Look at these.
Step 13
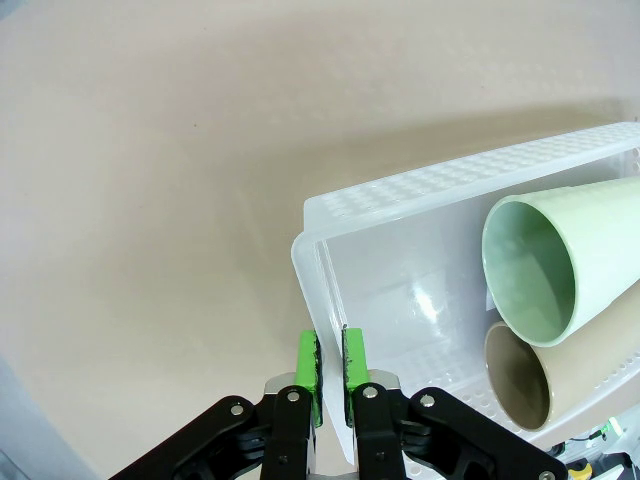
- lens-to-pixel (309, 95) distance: 0.20 meters
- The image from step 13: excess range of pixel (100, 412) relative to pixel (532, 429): 0.13 meters
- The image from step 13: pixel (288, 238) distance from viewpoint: 0.24 meters
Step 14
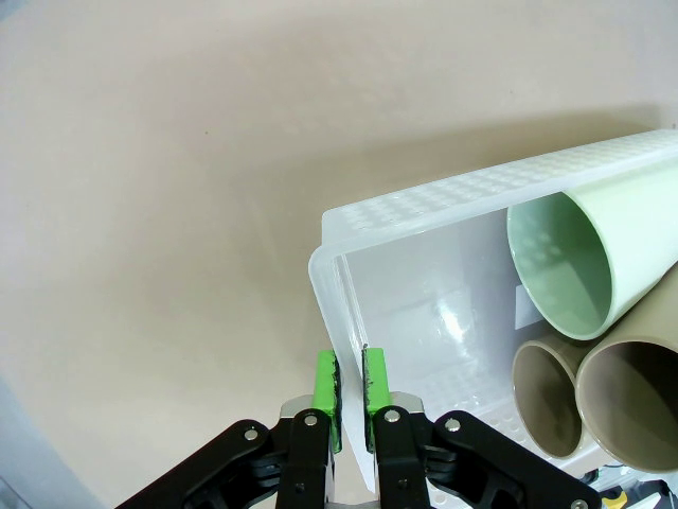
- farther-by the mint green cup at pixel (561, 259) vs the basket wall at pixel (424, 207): 0.05 meters
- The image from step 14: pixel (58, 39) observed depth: 0.18 meters
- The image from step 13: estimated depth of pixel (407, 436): 0.10 meters
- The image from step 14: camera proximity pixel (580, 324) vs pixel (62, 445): Pixel (580, 324)
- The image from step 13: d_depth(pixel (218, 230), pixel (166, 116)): 0.03 meters
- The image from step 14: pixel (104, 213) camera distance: 0.23 meters
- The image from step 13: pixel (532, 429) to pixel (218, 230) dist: 0.25 meters
